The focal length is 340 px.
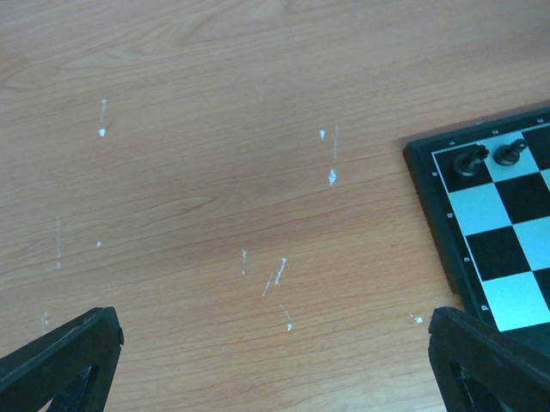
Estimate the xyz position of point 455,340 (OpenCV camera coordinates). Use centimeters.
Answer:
(4.5, 3.2, 8.1)

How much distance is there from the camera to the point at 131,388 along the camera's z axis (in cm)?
25.3

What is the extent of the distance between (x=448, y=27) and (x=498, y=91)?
0.07 meters

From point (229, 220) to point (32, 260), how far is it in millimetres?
182

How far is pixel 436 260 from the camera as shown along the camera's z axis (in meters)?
0.24

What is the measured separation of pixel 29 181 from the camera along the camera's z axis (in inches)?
12.41

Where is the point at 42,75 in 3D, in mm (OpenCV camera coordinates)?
(-239, -138, 347)

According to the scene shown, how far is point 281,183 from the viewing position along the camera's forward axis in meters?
0.28

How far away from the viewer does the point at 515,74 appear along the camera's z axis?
0.880ft

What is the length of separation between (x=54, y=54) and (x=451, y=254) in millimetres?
421

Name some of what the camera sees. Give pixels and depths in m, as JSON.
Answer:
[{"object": "board", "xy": [427, 193], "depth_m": 0.240}, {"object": "wooden tabletop", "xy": [216, 172], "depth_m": 0.287}]

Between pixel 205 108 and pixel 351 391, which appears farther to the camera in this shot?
pixel 205 108

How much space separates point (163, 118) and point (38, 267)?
172mm

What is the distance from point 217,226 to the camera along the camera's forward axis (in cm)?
27.5

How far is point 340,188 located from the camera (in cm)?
26.7

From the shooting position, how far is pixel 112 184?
0.984ft
